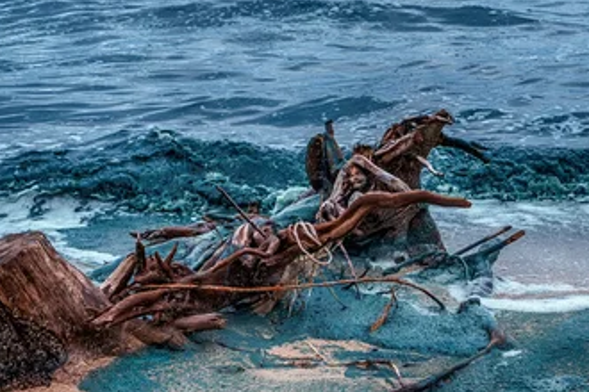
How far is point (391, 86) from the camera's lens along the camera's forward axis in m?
10.0

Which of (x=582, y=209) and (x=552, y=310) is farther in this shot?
(x=582, y=209)

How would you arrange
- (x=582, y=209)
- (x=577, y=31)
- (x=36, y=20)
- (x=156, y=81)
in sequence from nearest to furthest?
1. (x=582, y=209)
2. (x=156, y=81)
3. (x=577, y=31)
4. (x=36, y=20)

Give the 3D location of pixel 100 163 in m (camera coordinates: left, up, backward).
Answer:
(1.50, 0.26, -7.37)

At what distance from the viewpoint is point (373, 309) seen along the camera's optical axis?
397 cm

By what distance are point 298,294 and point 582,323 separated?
122 cm

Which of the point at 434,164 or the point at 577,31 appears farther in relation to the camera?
the point at 577,31

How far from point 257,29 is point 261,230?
9993 millimetres

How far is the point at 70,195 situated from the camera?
6.77m

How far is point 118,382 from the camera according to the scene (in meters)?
3.41

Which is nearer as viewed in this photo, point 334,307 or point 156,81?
point 334,307

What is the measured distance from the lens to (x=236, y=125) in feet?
29.0

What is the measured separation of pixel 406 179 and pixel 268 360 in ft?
4.35

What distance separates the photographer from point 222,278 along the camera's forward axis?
12.7 ft

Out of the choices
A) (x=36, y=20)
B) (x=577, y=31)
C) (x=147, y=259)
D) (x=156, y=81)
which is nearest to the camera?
(x=147, y=259)

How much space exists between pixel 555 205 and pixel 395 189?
8.40 feet

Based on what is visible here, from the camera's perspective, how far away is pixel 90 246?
565 cm

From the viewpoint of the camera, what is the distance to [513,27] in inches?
520

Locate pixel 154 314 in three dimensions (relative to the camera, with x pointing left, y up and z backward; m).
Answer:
(0.55, -0.47, -3.73)

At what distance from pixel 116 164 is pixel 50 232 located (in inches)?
52.8

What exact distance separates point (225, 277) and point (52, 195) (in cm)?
325

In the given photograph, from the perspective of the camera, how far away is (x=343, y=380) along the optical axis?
3.42 metres

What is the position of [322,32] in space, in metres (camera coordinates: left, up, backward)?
(-0.40, 2.32, -13.18)
